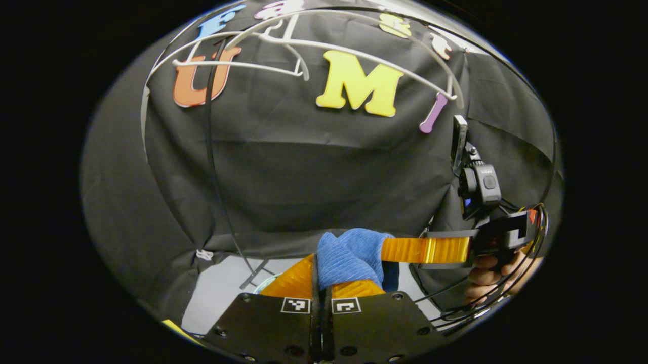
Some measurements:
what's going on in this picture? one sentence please a fisheye view shows a gripper with orange fingers at a piece of blue material, with a black cloth backdrop, a white wire frame and colourful letters behind it.
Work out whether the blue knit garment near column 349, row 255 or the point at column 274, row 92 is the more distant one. The point at column 274, row 92
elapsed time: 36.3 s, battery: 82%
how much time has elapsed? 36.3 seconds have elapsed.
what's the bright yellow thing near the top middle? it's a yellow letter m.
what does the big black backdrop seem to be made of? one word fabric
